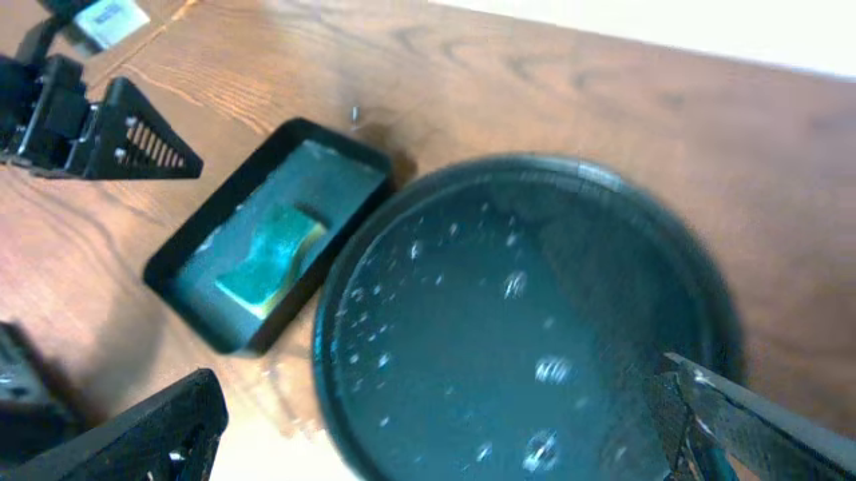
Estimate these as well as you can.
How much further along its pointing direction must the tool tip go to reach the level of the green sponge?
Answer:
34.7 centimeters
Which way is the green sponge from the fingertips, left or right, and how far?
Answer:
16.4 centimeters left
